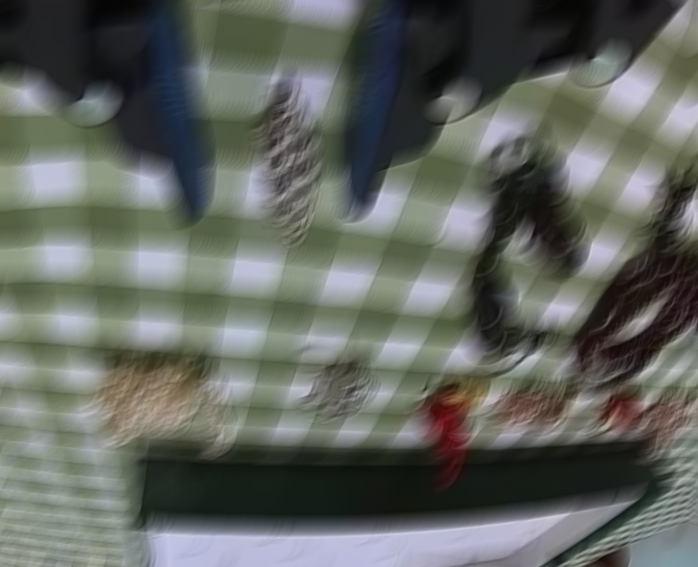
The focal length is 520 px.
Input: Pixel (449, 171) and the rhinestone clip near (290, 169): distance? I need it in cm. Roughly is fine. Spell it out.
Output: four centimetres
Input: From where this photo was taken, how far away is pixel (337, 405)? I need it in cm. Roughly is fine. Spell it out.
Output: nineteen centimetres
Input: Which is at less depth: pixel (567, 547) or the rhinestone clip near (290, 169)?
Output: the rhinestone clip near (290, 169)
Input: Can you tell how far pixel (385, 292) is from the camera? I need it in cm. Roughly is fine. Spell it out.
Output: seventeen centimetres
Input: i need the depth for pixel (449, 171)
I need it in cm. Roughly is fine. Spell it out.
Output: fourteen centimetres
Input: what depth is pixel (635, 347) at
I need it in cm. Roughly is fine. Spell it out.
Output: twenty-one centimetres
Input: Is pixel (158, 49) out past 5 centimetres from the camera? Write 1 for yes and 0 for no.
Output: 1
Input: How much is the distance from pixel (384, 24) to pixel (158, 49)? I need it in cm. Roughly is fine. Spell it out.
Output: three centimetres
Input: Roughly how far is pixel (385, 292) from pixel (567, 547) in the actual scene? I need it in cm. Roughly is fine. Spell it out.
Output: thirty-four centimetres
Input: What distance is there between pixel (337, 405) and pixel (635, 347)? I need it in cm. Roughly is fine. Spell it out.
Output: fourteen centimetres
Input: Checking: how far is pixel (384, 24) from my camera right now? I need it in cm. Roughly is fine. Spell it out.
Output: seven centimetres
